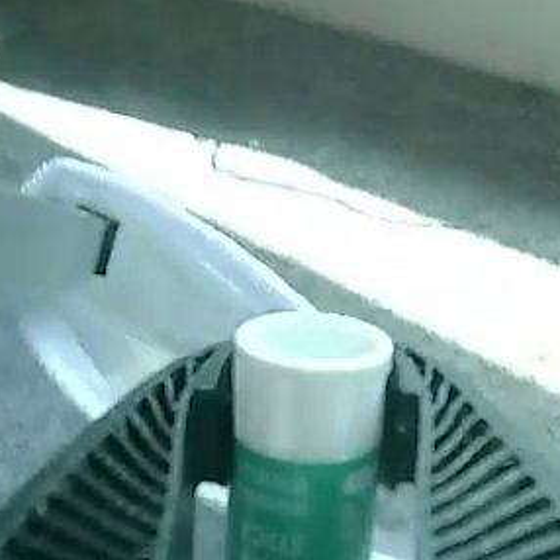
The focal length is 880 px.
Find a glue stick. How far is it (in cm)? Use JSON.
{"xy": [304, 533], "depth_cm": 11.3}
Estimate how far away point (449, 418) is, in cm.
10.8
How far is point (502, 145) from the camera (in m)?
0.512
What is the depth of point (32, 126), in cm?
57.5
